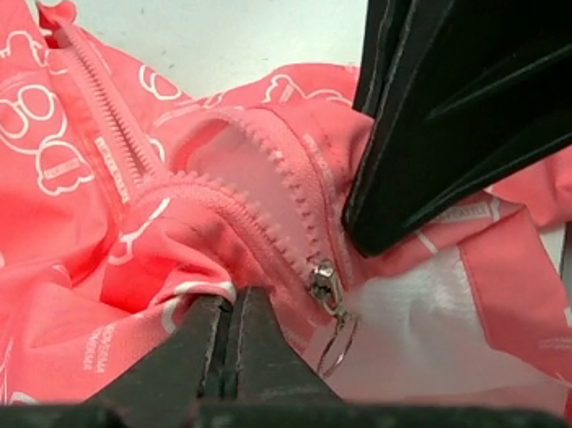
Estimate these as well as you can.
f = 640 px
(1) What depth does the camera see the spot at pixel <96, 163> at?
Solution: About 33.2 centimetres.
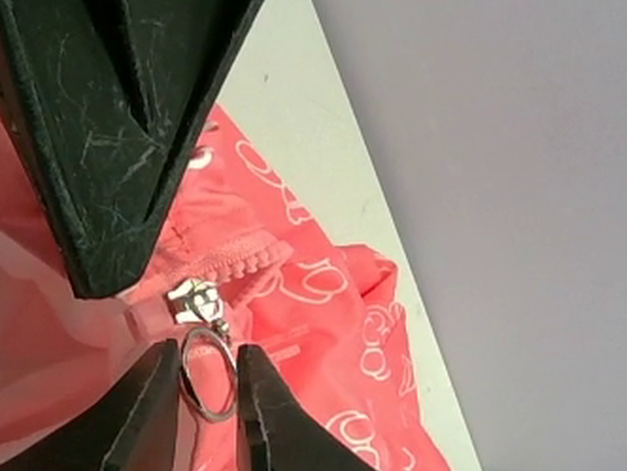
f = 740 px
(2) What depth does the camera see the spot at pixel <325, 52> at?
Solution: About 78.0 centimetres.
